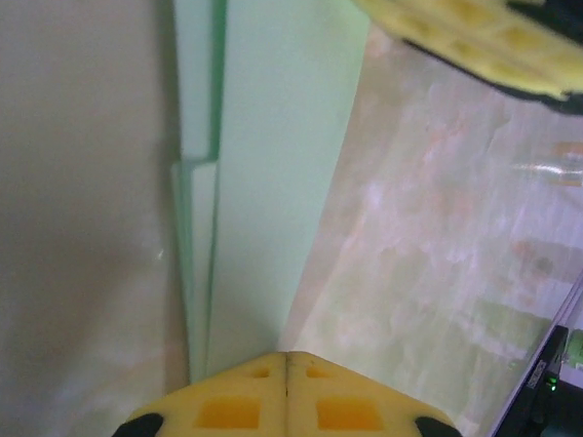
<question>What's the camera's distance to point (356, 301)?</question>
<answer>Estimated at 0.116 metres.</answer>
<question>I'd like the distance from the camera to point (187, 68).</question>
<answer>Around 0.063 metres.</answer>
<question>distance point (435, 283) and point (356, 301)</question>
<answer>I'd say 0.055 metres.</answer>
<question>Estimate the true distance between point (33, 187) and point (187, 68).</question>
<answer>About 0.029 metres apart.</answer>
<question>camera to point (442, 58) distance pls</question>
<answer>The camera is 0.101 metres from point (442, 58).</answer>
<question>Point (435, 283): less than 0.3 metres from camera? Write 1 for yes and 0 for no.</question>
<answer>1</answer>
